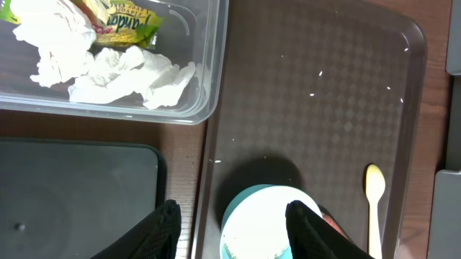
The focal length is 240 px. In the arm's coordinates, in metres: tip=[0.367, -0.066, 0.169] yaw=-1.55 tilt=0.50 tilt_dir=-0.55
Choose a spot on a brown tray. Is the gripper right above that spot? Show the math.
Brown tray: at (314, 117)
Going straight down, the gripper lands at: (187, 153)
Offset right in the picture ≈ 0.162 m
Offset up in the picture ≈ 0.043 m
Picture right, in the arm's axes = (cos(yaw), sin(yaw)) = (cos(-1.55), sin(-1.55)) = (0.021, -1.000)
Picture up, in the arm's axes = (-sin(yaw), cos(yaw)) = (1.000, 0.021)
Move = offset right × picture right + offset up × picture up = 0.162 × (0.021, -1.000) + 0.043 × (1.000, 0.021) = (0.046, -0.161) m
Goal = tip + move = (0.367, -0.066) + (0.046, -0.161) = (0.413, -0.227) m
Length of the move = √(0.046² + (-0.161)²) = 0.167 m
Lined up (within 0.02 m)? 0.167 ≥ 0.02, so no
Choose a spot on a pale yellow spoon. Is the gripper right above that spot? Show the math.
Pale yellow spoon: at (375, 183)
Going straight down, the gripper lands at: (187, 153)
Offset right in the picture ≈ 0.262 m
Offset up in the picture ≈ -0.049 m
Picture right, in the arm's axes = (cos(yaw), sin(yaw)) = (cos(-1.55), sin(-1.55)) = (0.021, -1.000)
Picture up, in the arm's axes = (-sin(yaw), cos(yaw)) = (1.000, 0.021)
Move = offset right × picture right + offset up × picture up = 0.262 × (0.021, -1.000) + (-0.049) × (1.000, 0.021) = (-0.043, -0.263) m
Goal = tip + move = (0.367, -0.066) + (-0.043, -0.263) = (0.324, -0.329) m
Length of the move = √((-0.043)² + (-0.263)²) = 0.266 m
Lined up (within 0.02 m)? 0.266 ≥ 0.02, so no
